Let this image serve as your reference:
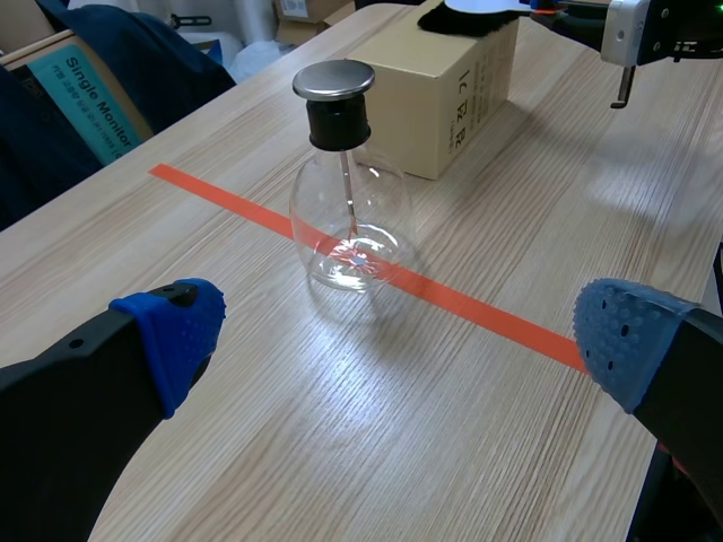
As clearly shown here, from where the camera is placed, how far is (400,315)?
0.329 meters

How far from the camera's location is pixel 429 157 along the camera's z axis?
413 millimetres

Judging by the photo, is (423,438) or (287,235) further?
(287,235)

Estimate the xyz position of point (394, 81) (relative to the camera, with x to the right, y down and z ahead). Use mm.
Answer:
(25, -170, 378)

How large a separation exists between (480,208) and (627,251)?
0.398ft

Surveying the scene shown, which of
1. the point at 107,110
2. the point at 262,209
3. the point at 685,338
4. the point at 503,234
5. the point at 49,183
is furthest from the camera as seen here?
the point at 107,110

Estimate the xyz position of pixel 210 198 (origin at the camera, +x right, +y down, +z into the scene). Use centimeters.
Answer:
(-15.8, -8.4, 45.4)

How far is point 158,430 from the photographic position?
29.1cm

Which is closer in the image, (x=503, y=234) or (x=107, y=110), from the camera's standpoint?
(x=503, y=234)

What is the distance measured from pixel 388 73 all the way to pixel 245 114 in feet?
0.824

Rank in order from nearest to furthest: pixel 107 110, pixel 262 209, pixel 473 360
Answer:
pixel 473 360, pixel 262 209, pixel 107 110

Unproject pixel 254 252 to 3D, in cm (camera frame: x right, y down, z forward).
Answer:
(-9.8, -2.5, 39.3)

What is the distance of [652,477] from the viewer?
0.251m

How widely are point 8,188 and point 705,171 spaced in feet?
2.363

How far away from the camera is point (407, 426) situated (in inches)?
10.80

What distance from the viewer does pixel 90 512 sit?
7.3cm

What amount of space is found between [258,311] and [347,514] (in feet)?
0.543

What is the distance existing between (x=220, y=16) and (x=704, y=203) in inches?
103.85

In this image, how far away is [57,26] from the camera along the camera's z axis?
527 mm

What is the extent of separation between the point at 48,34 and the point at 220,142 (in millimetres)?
245

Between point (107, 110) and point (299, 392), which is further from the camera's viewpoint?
point (107, 110)

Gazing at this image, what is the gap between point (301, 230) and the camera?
12.78 inches

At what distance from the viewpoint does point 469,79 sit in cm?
40.2
